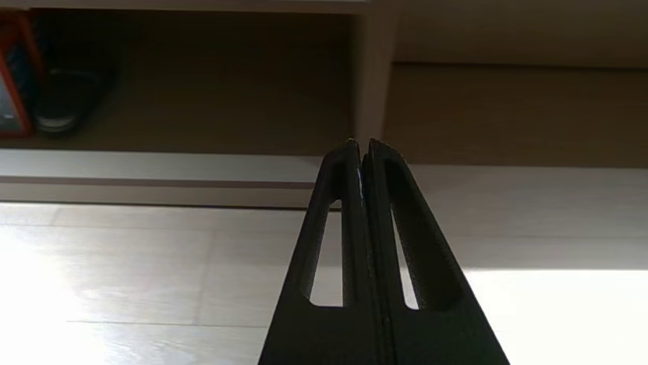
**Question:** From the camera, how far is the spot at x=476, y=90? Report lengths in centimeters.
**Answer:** 125.9

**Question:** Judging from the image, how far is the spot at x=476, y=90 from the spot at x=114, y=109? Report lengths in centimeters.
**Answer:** 84.8

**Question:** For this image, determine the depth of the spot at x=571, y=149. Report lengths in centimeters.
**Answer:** 112.0

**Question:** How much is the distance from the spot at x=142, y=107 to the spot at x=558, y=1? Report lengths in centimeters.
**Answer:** 99.4

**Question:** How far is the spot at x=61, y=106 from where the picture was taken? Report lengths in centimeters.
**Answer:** 96.2

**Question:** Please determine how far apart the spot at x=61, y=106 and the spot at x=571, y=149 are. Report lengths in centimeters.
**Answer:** 106.2

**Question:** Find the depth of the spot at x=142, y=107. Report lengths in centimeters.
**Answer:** 107.2

